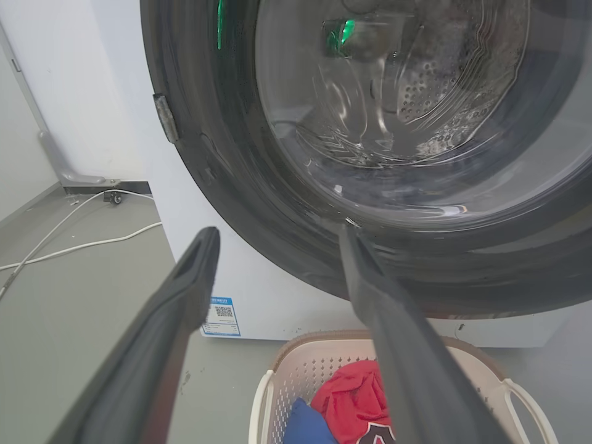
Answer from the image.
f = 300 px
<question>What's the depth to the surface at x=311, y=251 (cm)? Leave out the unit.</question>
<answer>36.9</answer>
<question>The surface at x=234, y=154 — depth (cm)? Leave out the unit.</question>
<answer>31.2</answer>
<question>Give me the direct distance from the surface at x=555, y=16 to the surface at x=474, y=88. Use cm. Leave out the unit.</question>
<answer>9.0</answer>
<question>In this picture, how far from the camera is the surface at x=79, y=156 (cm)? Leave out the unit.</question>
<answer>102.1</answer>
